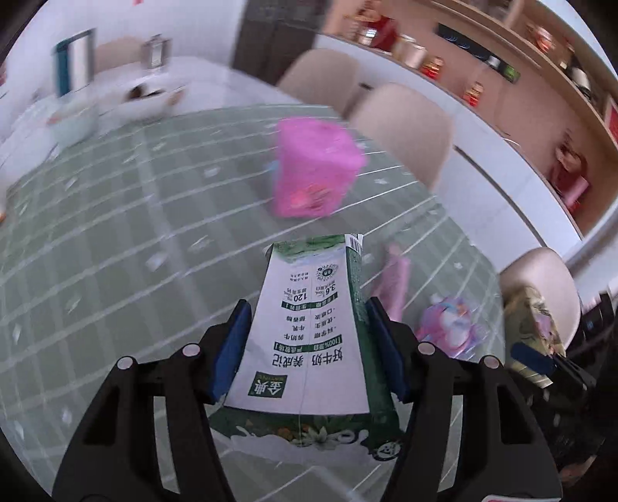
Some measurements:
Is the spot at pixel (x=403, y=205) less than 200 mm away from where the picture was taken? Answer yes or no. no
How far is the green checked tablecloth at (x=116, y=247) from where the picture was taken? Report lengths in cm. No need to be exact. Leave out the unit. 18
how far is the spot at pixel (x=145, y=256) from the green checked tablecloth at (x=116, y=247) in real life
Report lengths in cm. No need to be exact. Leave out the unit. 4
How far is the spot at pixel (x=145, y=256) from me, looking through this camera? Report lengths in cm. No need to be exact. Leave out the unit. 18
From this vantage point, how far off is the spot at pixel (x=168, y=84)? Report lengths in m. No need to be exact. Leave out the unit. 0.31
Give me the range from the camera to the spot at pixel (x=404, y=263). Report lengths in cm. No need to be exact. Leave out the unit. 27
